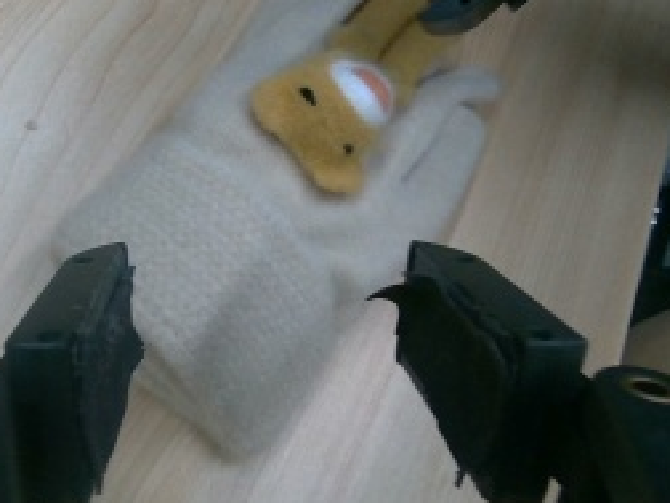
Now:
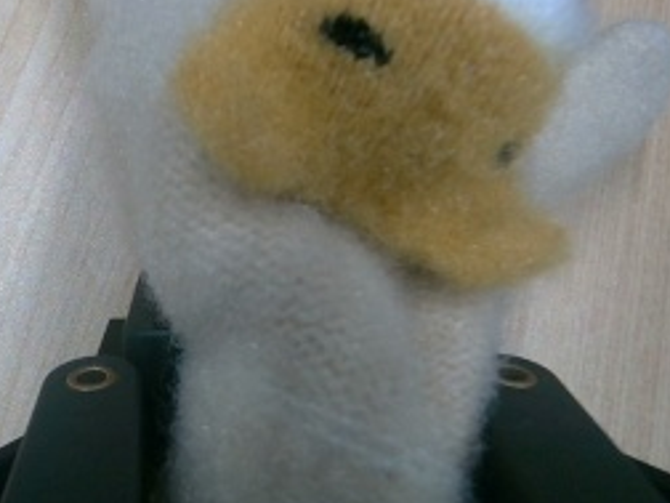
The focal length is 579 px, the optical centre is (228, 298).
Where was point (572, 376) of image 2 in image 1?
hidden
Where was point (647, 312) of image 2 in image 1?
hidden
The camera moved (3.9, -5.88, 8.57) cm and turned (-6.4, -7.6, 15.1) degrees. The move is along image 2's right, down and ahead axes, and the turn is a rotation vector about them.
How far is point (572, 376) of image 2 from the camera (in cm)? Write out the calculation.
In image 1: hidden, so can't triangulate
Depth ≈ 11.2 cm
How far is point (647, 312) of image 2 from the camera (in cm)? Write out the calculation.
In image 1: hidden, so can't triangulate
Depth ≈ 11.6 cm
